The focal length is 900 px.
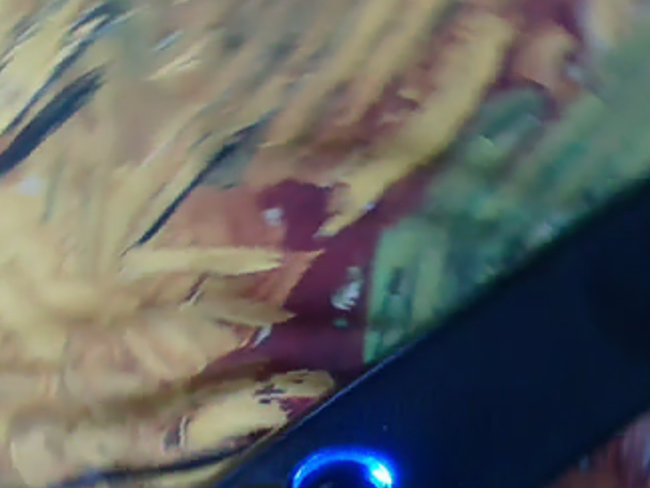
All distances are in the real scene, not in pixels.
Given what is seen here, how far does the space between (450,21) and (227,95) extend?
0.087 m

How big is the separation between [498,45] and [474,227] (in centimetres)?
6.9

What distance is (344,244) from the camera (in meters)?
0.328

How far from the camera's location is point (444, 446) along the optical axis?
24.5 cm

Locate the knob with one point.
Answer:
[342, 478]

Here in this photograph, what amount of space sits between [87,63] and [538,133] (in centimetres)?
16.8

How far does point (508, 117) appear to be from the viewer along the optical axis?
33.1 cm

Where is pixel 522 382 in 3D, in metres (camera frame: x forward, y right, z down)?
(0.249, 0.055, 0.038)

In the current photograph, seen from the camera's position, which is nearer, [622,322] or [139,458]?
[622,322]

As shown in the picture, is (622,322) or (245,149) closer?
(622,322)

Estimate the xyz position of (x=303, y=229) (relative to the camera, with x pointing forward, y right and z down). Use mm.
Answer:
(329, -8, -5)

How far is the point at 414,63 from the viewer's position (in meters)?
0.334

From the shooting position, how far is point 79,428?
1.061ft

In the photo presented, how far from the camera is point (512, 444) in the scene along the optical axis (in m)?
0.246

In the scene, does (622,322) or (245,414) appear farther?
(245,414)

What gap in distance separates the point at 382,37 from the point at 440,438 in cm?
15.9

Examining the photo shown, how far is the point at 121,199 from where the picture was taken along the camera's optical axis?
0.332 m

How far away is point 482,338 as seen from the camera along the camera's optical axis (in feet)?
0.819
